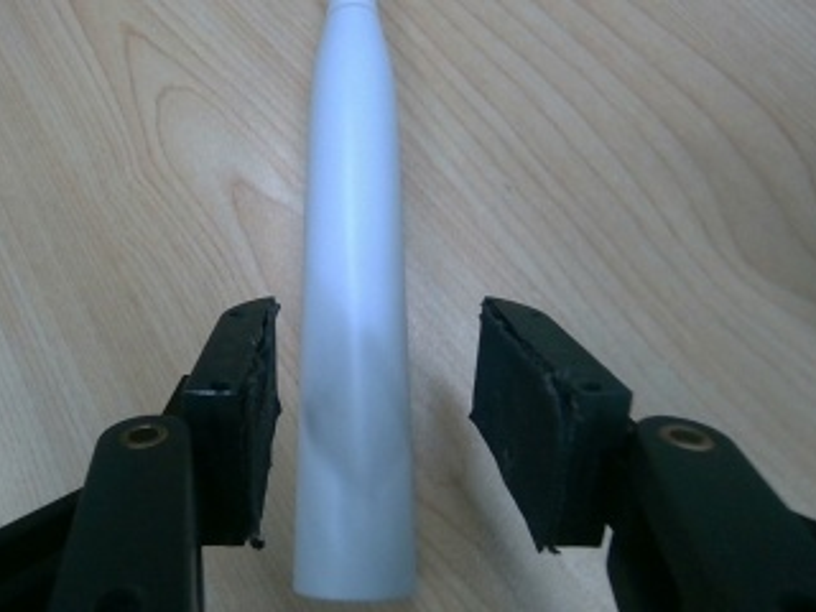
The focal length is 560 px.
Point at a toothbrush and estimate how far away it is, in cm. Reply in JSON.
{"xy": [355, 480], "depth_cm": 11.8}
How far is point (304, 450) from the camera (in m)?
0.125
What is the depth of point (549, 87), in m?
0.161
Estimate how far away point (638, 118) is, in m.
0.155
